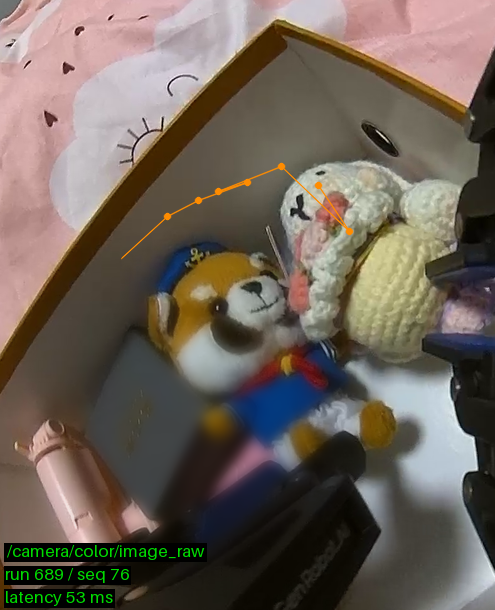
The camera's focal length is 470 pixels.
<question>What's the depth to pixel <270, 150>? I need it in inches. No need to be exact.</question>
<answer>Maybe 8 in.</answer>
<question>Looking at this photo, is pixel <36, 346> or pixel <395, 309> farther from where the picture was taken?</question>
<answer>I'd go with pixel <36, 346>.</answer>
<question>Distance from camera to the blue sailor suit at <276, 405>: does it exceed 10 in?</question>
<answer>No</answer>
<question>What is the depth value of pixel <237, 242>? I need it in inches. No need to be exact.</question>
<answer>Estimated at 10 in.</answer>
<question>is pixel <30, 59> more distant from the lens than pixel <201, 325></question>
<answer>Yes</answer>
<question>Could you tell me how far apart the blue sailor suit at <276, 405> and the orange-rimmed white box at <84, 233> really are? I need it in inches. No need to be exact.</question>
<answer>About 4 in, straight-line.</answer>
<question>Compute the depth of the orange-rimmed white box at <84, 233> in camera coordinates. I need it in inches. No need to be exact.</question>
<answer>It's roughly 8 in from the lens.</answer>
